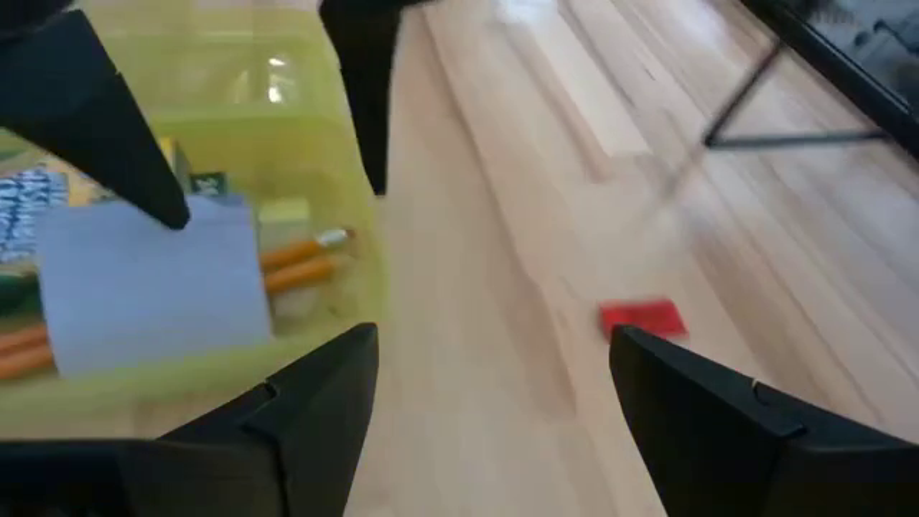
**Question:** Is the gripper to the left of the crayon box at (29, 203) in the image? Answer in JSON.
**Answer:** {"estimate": false}

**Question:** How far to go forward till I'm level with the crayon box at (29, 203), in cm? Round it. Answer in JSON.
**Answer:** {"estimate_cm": 10}

